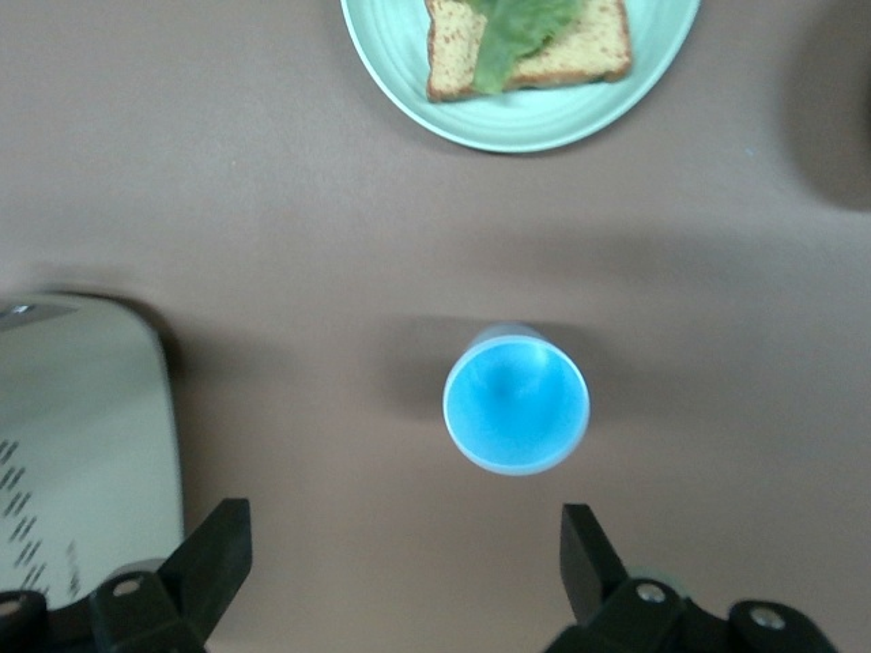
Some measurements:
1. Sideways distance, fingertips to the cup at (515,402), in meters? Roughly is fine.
Roughly 0.06 m to the right.
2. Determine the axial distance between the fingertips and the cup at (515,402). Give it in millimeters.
Approx. 198 mm.
